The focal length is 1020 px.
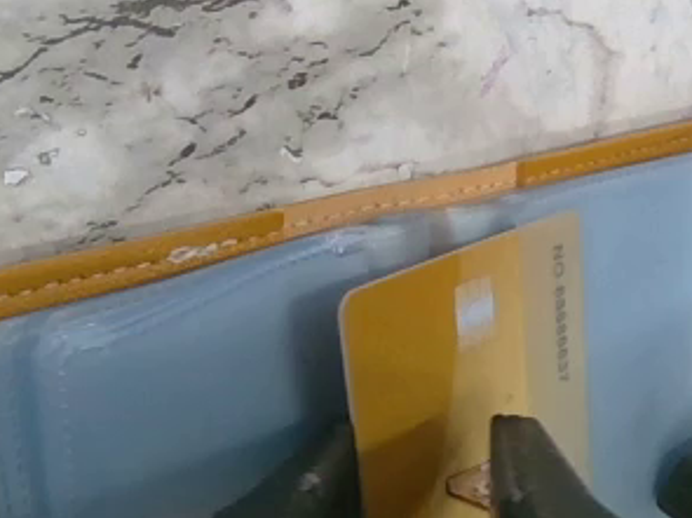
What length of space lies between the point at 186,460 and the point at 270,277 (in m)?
0.026

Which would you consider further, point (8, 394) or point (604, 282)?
point (604, 282)

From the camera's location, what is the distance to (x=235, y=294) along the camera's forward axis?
0.135m

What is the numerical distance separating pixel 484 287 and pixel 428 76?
0.112 feet

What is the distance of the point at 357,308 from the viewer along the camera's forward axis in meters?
0.138

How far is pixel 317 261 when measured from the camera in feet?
0.470

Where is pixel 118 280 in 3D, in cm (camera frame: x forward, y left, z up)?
(13.2, 2.8, -0.3)

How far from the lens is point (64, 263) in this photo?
131 mm

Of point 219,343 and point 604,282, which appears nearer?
point 219,343

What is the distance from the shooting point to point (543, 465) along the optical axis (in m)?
0.116

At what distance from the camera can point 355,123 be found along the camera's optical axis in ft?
0.505

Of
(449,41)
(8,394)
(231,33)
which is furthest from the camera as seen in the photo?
(449,41)

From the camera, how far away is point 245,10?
0.142 metres

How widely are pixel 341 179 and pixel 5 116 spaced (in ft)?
0.158

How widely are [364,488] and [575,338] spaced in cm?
5.1

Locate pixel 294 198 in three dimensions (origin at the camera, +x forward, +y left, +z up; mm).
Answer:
(150, 7, 9)

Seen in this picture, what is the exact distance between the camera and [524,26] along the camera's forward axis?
0.170 meters

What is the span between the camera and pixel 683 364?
19.2 centimetres

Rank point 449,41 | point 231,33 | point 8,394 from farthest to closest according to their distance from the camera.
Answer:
point 449,41 → point 231,33 → point 8,394

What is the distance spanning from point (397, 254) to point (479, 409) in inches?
1.12

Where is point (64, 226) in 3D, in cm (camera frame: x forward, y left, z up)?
(13.2, 3.5, 0.4)

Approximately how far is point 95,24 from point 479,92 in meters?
0.063

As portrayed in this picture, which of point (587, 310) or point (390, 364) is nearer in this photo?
point (390, 364)
